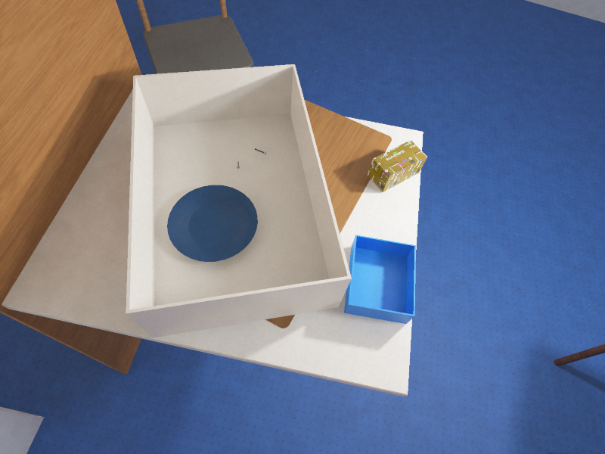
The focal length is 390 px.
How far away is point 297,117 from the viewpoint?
3.407 feet

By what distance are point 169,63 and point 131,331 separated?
138.4 cm

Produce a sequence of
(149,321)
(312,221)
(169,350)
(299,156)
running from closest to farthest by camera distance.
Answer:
1. (149,321)
2. (312,221)
3. (299,156)
4. (169,350)

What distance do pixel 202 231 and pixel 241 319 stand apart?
245mm

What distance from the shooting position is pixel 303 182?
103.0 centimetres

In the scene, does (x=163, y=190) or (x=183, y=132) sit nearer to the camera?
(x=163, y=190)

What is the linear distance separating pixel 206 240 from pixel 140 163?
0.227m

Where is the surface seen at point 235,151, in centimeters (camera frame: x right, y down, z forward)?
(-18.3, -20.6, 106.7)

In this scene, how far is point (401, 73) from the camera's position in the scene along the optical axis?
254.4 cm

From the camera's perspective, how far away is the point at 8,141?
2.503 feet

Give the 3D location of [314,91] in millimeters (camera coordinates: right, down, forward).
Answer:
(72, -839, 2411)

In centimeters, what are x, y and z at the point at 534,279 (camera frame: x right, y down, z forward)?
(111.0, 25.2, 186.8)

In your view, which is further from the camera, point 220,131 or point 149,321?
point 220,131

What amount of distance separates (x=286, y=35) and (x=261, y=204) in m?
2.085

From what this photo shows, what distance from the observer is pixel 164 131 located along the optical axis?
108.7cm

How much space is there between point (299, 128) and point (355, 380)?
0.629 metres

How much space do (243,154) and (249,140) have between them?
5.4 centimetres

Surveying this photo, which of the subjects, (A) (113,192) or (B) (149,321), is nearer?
(B) (149,321)

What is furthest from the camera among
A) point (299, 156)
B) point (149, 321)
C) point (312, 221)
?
point (299, 156)

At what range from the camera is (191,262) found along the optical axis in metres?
0.899

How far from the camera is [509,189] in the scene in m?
2.128

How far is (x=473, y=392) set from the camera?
1597 millimetres

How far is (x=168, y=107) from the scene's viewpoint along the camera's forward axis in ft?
3.427
